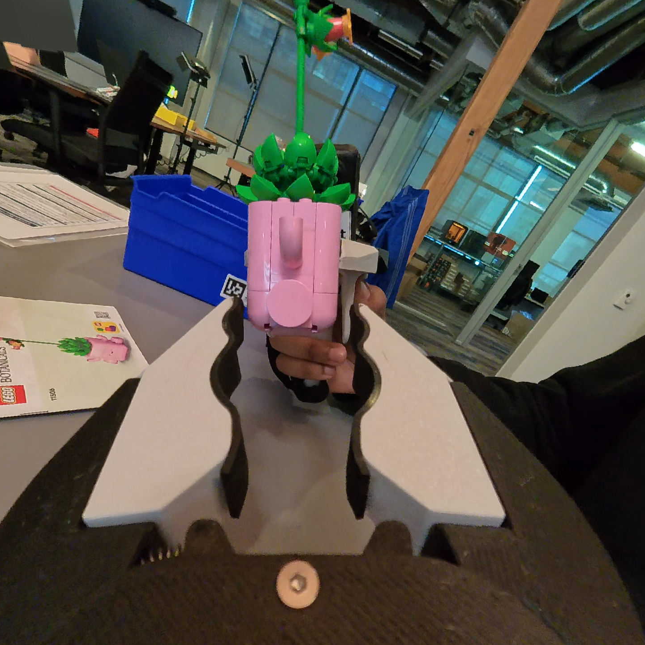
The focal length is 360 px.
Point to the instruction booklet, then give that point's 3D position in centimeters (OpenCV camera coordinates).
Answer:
(51,360), at (-18.2, 2.6, 22.9)

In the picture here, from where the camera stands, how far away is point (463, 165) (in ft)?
8.854

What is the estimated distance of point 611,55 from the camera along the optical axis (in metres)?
2.990

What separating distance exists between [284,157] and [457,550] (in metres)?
0.135

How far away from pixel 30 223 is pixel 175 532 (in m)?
0.476

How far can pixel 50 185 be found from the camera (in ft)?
1.761

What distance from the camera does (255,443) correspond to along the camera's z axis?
259mm

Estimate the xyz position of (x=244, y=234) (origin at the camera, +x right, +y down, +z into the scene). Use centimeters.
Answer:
(-8.8, -9.4, 39.2)

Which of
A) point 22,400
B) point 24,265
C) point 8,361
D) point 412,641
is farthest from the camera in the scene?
point 24,265

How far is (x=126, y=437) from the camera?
0.240ft

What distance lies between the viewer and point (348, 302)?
0.674 ft

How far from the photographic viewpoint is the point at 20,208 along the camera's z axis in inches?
16.69

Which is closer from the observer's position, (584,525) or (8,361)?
(584,525)

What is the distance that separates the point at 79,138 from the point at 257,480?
251.2 centimetres

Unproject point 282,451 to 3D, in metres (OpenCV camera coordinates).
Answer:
(-0.032, 0.098, 0.265)

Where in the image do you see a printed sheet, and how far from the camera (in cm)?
[14, 197], 44.3 cm

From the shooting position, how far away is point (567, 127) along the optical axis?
4.579 meters

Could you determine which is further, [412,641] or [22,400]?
[22,400]

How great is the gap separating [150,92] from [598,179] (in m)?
5.477
